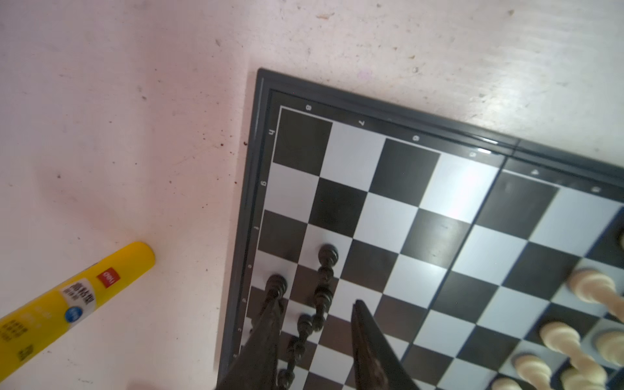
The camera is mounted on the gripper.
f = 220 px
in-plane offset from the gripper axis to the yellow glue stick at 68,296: 144 mm to the left and 22 mm down
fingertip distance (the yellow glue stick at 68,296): 148 mm
